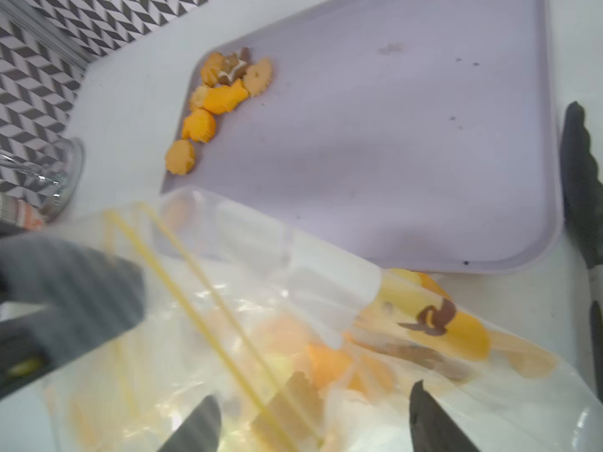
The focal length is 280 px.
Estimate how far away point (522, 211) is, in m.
0.182
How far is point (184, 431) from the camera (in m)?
0.075
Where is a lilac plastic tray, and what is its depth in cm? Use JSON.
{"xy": [392, 147], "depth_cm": 23.5}
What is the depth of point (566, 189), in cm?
17.2
